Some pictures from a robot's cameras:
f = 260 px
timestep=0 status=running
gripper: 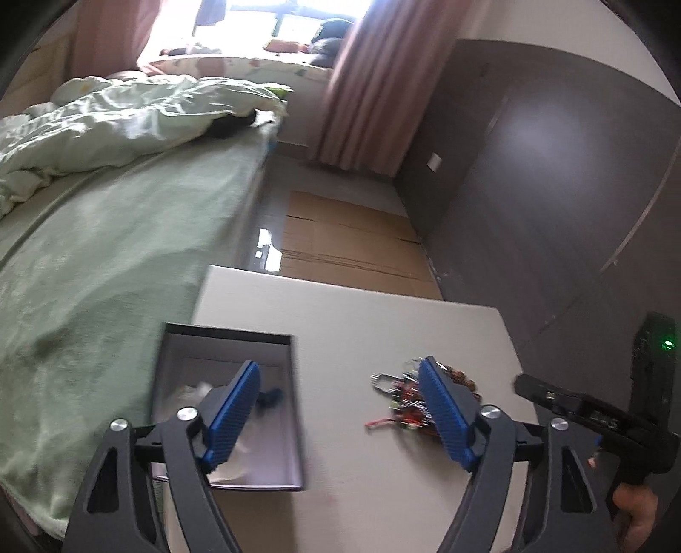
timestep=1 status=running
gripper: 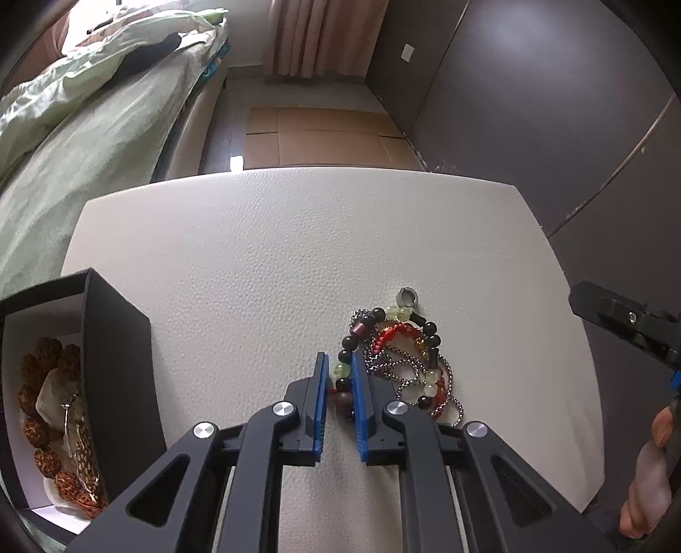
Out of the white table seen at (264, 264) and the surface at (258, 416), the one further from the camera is the white table seen at (264, 264).
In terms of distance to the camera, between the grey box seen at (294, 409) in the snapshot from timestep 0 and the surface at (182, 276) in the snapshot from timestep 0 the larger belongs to the surface at (182, 276) in the snapshot from timestep 0.
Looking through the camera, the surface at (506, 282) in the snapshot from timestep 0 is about 29 inches away.
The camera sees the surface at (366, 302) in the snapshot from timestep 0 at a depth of 13 inches.
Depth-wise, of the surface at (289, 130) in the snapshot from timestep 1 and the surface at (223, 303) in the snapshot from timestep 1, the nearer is the surface at (223, 303) in the snapshot from timestep 1.
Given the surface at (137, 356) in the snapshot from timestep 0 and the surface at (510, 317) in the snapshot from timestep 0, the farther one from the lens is the surface at (510, 317) in the snapshot from timestep 0.
